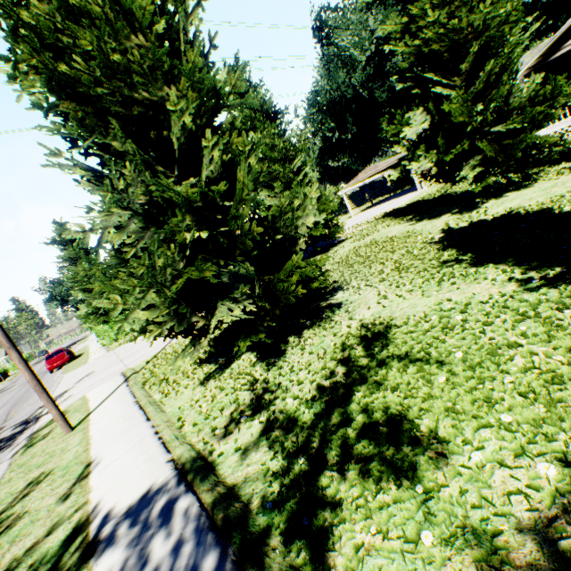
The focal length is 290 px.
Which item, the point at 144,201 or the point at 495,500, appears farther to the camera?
the point at 144,201

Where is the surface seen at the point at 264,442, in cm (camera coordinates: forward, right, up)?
(391, -29, -214)

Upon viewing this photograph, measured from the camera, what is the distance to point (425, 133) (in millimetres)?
11742

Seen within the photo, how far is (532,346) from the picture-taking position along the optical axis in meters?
3.35

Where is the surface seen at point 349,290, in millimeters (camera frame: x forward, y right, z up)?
(8578, 1917, -147)

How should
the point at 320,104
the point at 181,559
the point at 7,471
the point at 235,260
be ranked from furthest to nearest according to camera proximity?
the point at 320,104 → the point at 7,471 → the point at 235,260 → the point at 181,559

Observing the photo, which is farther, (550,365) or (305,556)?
(550,365)

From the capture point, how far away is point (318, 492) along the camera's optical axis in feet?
9.04

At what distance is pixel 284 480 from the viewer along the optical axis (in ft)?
10.3

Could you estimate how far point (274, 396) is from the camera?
4.73 m

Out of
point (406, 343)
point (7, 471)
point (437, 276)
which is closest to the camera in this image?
point (406, 343)

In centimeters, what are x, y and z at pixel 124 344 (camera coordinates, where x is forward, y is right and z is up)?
(2075, -1170, -431)

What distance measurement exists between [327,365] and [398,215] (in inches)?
658

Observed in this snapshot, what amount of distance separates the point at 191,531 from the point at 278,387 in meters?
2.41

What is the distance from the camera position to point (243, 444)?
4.06 m

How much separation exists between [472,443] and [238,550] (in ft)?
7.52

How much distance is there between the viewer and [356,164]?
45.6m

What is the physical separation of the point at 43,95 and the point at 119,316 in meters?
26.1

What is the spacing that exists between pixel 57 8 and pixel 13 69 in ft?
3.84

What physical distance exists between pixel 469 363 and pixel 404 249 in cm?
695

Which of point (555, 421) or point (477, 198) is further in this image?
point (477, 198)

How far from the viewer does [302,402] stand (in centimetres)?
430

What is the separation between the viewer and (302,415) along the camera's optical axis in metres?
4.08
